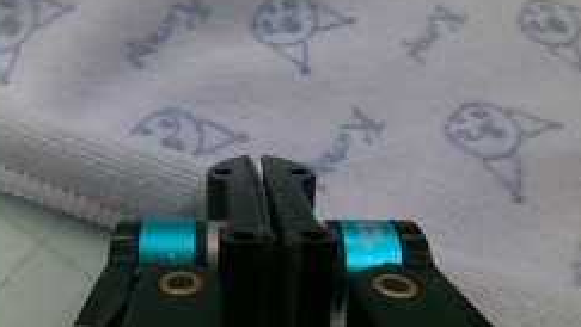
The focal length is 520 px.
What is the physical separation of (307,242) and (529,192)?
0.079 metres

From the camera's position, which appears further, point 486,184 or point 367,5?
point 367,5

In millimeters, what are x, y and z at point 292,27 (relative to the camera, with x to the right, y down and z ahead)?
(0, -39, 153)

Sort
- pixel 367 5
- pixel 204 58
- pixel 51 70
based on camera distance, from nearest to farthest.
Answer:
pixel 51 70 < pixel 204 58 < pixel 367 5

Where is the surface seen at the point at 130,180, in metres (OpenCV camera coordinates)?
(-0.030, 0.003, 0.095)

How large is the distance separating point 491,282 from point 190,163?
0.063 metres

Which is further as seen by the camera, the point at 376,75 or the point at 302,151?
the point at 376,75

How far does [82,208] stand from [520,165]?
0.107m

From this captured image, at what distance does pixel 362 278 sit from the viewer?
7.6 cm

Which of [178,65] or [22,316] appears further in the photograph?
[178,65]

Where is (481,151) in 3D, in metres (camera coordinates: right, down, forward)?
(0.047, -0.003, 0.140)

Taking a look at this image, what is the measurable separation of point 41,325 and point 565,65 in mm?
170

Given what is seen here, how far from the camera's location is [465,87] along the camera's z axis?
0.159 m

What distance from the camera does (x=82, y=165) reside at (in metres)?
0.094

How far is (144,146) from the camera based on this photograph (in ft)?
0.327

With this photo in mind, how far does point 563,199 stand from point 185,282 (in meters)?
0.103

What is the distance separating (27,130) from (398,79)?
10.0cm

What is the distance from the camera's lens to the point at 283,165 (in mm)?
102

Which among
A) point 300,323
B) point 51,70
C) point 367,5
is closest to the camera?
point 300,323

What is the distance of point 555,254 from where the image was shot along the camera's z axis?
123mm

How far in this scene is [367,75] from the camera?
15.0 centimetres

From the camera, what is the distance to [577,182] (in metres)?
0.142

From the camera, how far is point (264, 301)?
8.0 centimetres
